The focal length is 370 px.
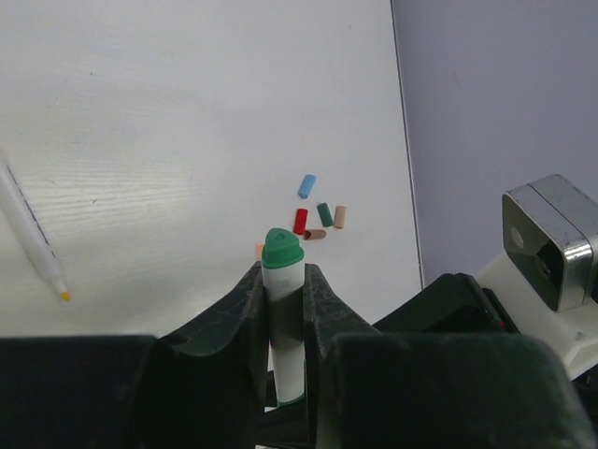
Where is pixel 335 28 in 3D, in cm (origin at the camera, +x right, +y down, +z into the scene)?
(4.8, -28.4, 51.3)

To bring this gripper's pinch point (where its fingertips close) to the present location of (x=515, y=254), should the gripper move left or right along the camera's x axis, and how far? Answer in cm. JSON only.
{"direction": "right", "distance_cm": 9.8}

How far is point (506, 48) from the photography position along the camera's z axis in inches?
23.23

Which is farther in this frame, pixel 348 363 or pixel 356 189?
pixel 356 189

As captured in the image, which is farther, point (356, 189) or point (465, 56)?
point (465, 56)

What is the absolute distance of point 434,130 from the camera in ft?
2.239

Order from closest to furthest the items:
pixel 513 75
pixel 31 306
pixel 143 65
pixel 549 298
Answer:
pixel 549 298
pixel 31 306
pixel 143 65
pixel 513 75

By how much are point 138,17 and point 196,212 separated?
0.169 metres

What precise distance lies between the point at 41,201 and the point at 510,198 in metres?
0.279

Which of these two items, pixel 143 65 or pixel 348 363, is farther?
pixel 143 65

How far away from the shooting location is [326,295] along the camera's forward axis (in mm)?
105

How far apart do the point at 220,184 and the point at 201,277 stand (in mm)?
90

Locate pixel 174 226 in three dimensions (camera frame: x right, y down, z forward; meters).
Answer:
(-0.111, -0.003, 0.317)

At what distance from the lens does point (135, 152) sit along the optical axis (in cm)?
29.5

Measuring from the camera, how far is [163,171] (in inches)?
12.33

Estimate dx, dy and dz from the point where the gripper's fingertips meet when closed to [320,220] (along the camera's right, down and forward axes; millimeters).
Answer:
(30, -28, 318)

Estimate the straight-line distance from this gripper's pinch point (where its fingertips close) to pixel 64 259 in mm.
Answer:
192

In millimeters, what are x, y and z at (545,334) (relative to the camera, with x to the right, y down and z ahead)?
(99, 42, 147)

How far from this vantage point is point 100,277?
27.1cm

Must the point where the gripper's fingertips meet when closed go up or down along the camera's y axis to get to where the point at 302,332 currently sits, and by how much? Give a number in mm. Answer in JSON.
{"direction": "down", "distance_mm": 22}

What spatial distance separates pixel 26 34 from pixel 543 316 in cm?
34.3

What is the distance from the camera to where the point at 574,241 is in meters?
0.125

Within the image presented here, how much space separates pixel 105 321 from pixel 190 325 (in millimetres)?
227

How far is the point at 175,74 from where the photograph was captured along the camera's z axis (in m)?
0.324

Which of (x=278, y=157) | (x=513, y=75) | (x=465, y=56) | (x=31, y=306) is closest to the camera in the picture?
(x=31, y=306)

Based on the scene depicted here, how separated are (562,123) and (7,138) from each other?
68.3 centimetres

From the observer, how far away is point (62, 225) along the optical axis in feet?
0.833
